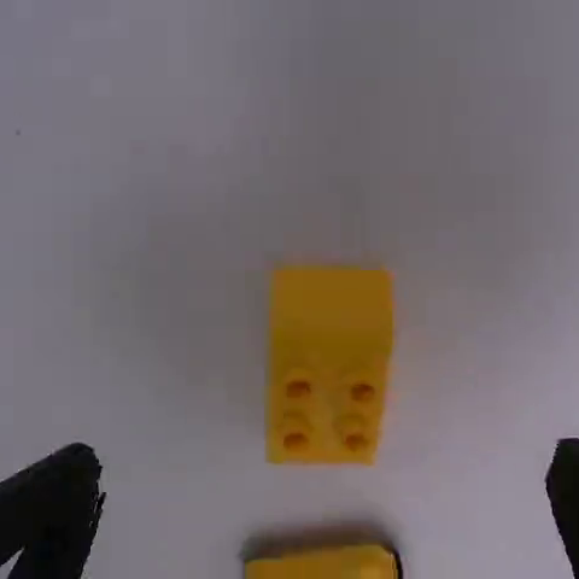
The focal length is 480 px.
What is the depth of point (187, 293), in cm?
12.1
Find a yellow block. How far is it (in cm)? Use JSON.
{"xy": [368, 561], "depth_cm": 15.2}
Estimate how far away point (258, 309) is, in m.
0.12
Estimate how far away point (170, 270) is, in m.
0.12
